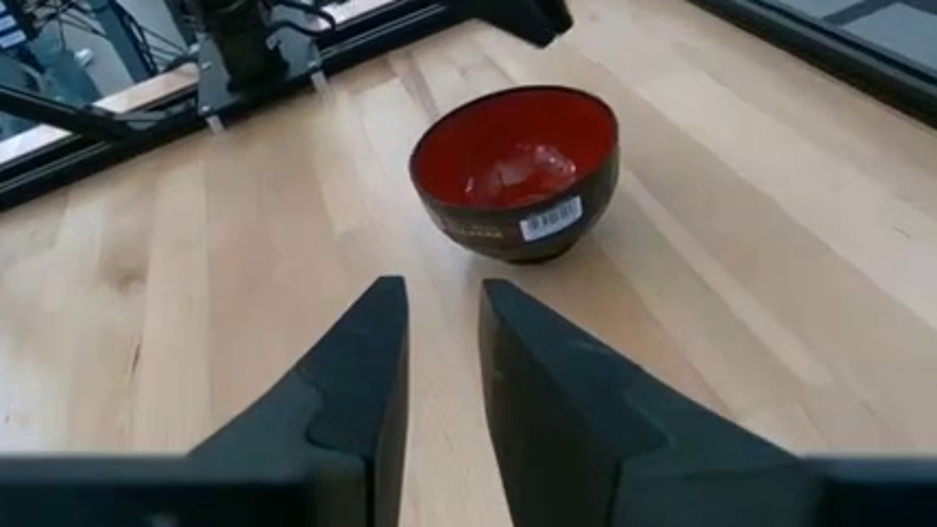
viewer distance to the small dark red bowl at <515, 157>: 43.0 cm.
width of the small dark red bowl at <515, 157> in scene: 11.2 cm.
